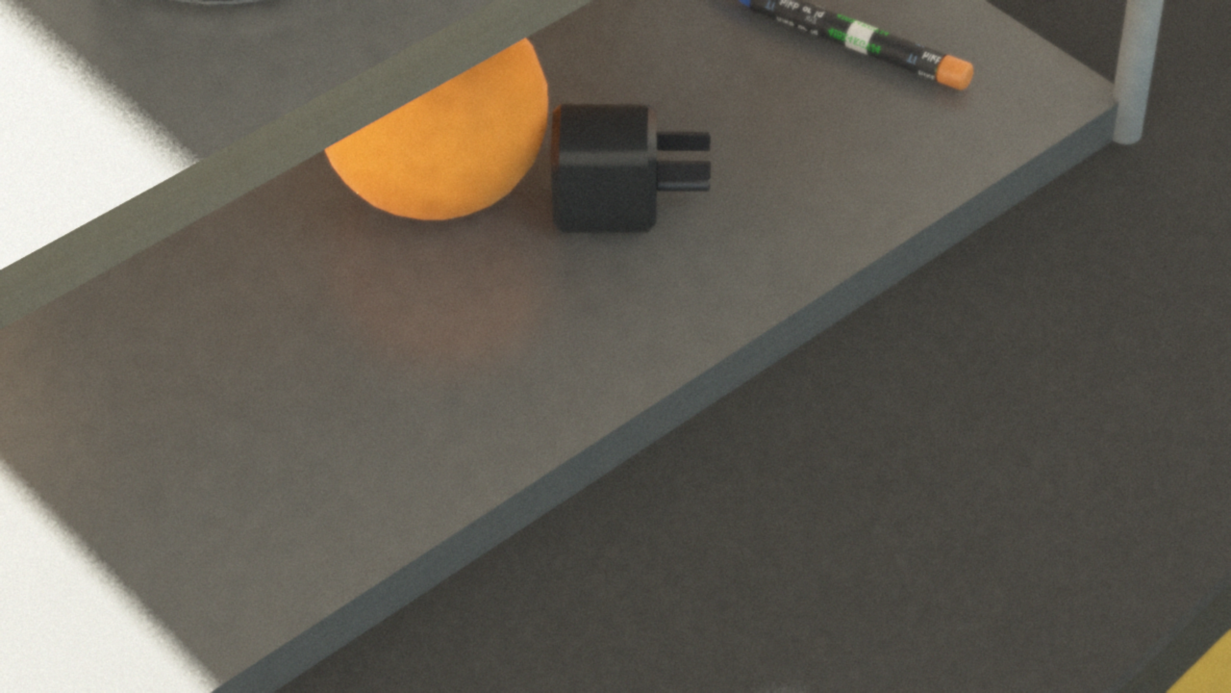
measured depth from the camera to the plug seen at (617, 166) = 81.3 cm
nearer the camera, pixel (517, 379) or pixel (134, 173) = pixel (134, 173)
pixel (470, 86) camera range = 80.0 cm
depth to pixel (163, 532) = 75.8 cm
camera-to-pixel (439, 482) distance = 77.0 cm
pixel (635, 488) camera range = 78.8 cm
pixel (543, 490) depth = 77.5 cm
